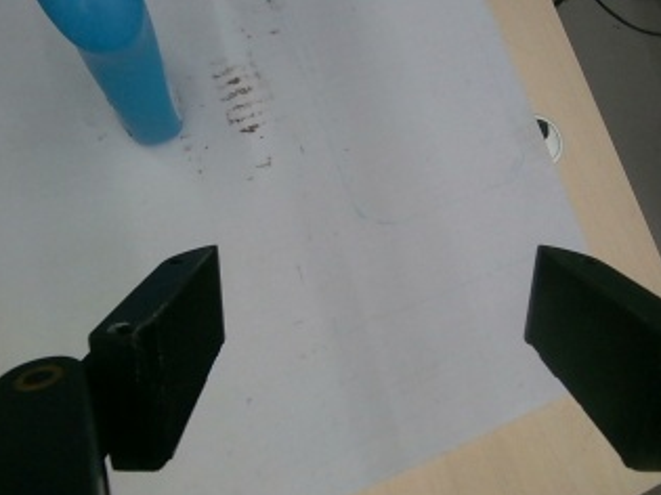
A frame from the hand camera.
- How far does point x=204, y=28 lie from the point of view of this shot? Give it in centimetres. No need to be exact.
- about 40 cm
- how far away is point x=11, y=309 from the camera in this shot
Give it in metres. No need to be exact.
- about 0.34 m
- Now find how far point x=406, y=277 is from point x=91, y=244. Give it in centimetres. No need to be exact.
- about 26 cm
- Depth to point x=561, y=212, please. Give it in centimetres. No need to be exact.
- about 43 cm
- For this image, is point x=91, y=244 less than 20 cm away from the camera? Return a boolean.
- false
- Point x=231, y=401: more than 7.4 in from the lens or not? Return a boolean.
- true
